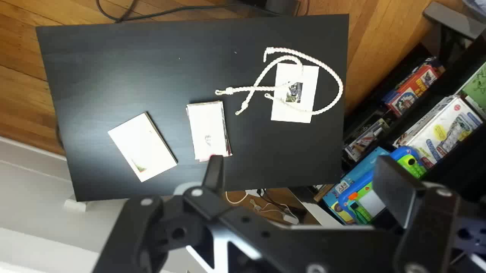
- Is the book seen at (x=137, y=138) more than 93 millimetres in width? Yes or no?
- Yes.
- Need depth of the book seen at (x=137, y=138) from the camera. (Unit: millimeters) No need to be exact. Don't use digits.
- Eight hundred eighty-five millimetres.
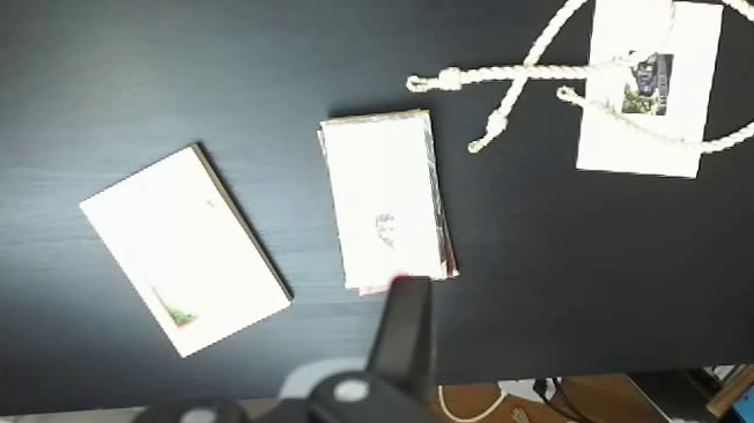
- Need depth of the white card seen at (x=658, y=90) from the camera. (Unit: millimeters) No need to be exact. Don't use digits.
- Eight hundred eighty-two millimetres.
